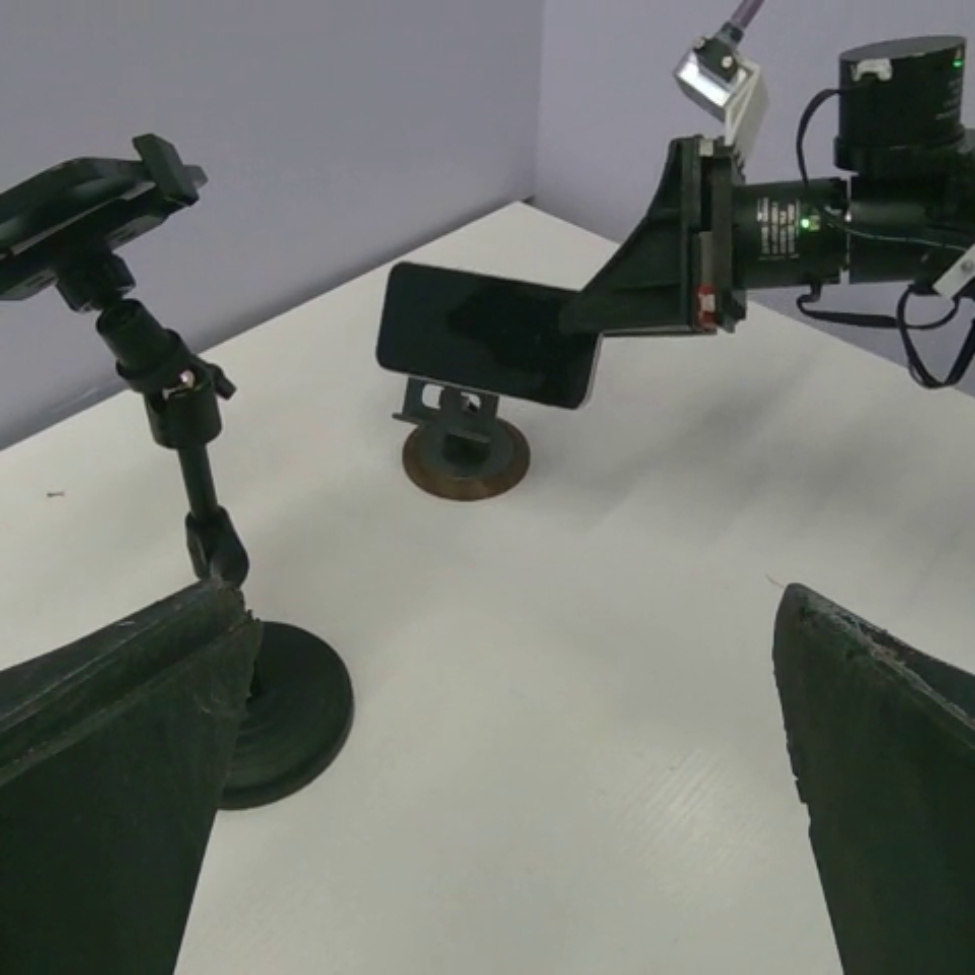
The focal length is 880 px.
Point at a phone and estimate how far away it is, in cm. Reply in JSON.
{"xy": [472, 336], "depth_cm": 54.1}
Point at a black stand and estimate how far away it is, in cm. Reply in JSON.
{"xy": [37, 238], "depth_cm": 29.9}
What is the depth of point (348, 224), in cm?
81.4
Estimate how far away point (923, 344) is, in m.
0.78
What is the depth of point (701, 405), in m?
0.71
